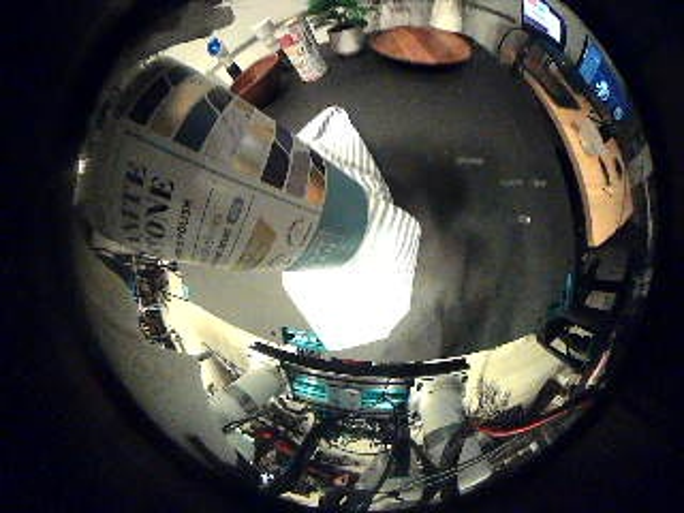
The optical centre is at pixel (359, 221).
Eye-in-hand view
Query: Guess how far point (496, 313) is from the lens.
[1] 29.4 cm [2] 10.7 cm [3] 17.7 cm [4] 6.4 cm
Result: [3] 17.7 cm
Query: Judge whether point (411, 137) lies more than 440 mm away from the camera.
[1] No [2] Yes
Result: [1] No
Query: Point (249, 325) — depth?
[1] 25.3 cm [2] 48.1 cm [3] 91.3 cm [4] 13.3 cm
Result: [1] 25.3 cm
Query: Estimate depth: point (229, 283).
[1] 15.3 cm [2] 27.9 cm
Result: [2] 27.9 cm
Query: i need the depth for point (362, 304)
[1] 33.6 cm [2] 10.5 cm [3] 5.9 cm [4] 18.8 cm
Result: [4] 18.8 cm
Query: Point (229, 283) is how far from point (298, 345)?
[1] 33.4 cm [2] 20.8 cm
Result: [2] 20.8 cm
